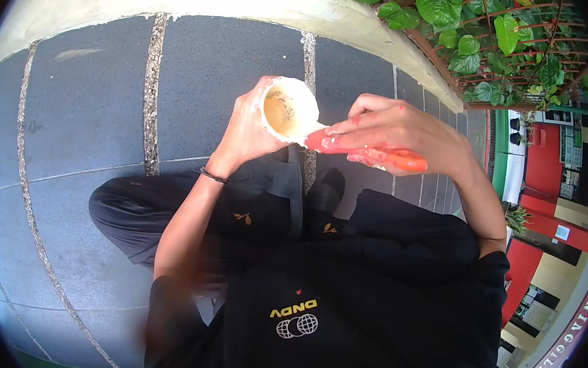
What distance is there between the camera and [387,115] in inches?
7.38

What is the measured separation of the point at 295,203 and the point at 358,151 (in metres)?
0.317

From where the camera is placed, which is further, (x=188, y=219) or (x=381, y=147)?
(x=188, y=219)

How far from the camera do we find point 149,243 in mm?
322

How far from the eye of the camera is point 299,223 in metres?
0.524

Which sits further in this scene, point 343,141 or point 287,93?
point 287,93

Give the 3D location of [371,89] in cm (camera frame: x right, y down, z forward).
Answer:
(28.1, -34.1, 68.5)

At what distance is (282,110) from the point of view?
1.155 feet

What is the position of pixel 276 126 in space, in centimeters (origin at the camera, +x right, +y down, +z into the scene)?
(-3.0, -9.9, 36.1)

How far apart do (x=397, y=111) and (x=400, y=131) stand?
0.022 metres

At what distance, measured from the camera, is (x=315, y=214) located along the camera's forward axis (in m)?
0.590

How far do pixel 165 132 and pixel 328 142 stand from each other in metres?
0.392

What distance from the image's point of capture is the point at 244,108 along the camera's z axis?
0.271 m

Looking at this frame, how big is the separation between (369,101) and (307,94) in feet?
0.389

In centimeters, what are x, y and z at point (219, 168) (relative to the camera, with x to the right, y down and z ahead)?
(-10.8, -2.2, 29.7)

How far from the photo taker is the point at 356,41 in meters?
0.570

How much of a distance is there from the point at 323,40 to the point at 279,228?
57.1 centimetres

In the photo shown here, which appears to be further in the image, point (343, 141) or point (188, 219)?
point (188, 219)

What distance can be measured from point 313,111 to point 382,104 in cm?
12.5

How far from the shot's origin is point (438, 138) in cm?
17.4

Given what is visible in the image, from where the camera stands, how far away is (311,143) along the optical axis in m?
0.256
